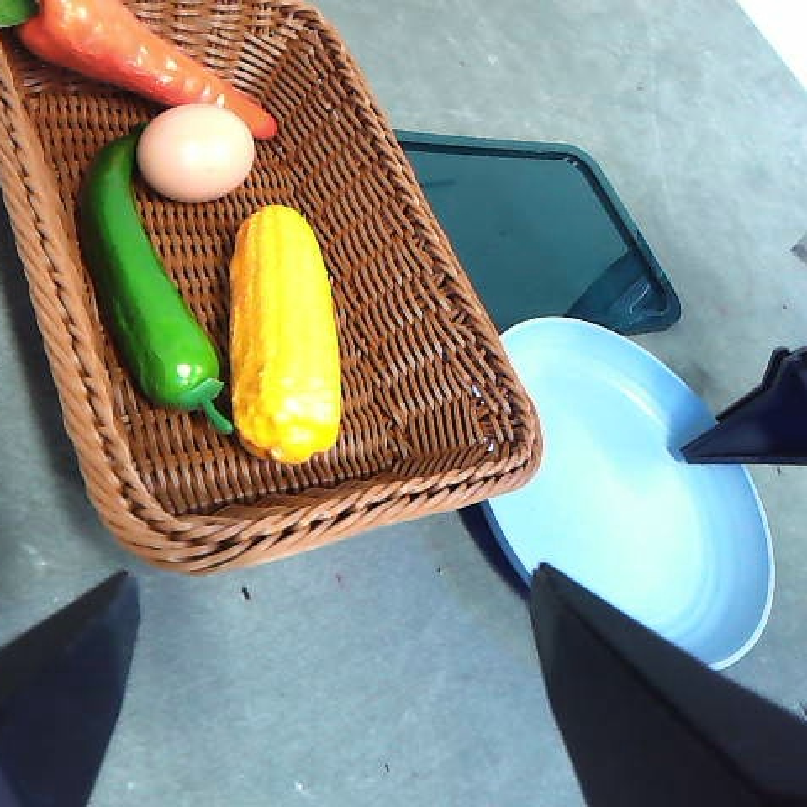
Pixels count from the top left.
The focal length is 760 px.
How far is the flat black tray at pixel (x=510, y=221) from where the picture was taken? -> 515mm
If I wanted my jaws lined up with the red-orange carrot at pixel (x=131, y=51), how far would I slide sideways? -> 93mm to the left
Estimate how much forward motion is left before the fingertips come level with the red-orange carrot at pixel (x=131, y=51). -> 274mm
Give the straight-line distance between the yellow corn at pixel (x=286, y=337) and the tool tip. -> 194mm
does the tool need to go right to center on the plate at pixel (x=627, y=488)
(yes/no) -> Yes
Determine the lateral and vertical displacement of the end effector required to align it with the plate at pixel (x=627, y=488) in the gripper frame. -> 164mm to the right, 126mm down
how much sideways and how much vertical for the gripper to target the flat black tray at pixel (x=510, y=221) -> 115mm to the right, 7mm up
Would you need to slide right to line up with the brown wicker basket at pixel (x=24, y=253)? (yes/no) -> No
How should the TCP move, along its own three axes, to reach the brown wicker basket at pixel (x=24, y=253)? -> 109mm to the left, 27mm up, 162mm forward
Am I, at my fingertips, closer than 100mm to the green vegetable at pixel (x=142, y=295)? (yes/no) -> No
